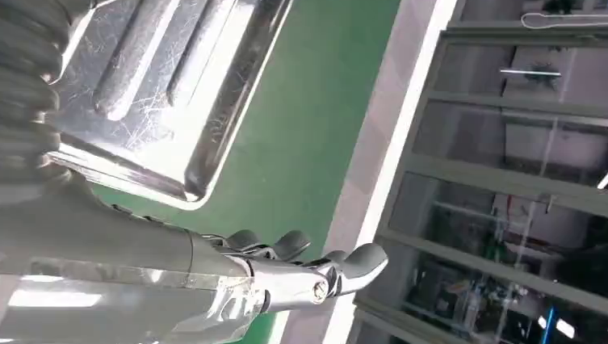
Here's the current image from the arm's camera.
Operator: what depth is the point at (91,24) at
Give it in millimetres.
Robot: 201 mm, roughly.
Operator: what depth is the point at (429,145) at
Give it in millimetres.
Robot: 2805 mm, roughly.
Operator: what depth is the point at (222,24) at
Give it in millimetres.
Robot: 275 mm, roughly.
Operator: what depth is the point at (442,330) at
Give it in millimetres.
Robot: 2382 mm, roughly.
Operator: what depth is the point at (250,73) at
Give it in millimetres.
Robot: 299 mm, roughly.
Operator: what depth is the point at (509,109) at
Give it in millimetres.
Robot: 2553 mm, roughly.
